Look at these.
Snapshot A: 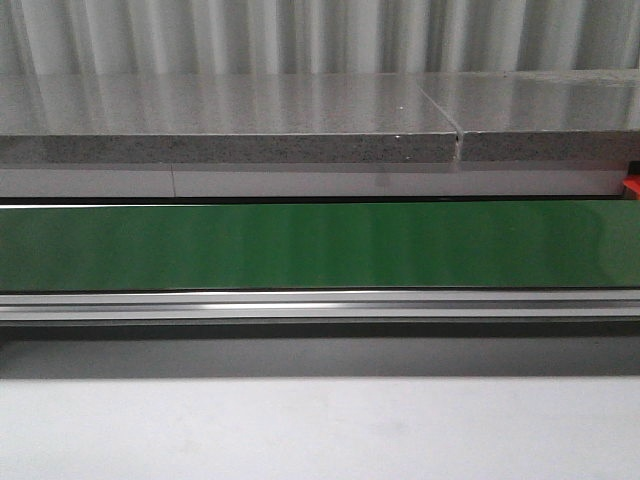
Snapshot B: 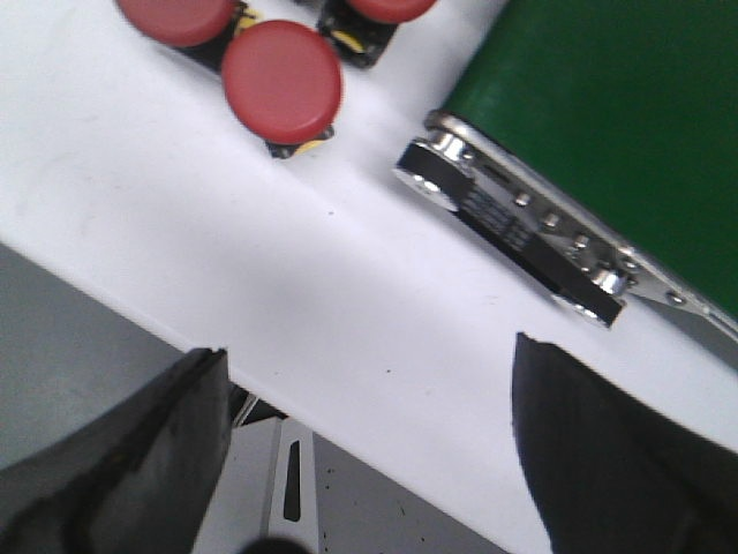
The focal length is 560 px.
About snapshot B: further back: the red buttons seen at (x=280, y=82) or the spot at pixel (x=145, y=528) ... red buttons seen at (x=280, y=82)
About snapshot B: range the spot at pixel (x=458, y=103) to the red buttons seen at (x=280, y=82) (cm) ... 6.1
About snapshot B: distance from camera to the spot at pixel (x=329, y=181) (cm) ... 25.9
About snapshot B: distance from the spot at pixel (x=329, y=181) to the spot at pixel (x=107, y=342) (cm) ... 87.4
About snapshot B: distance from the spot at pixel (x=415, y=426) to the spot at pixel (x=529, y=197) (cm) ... 13.2
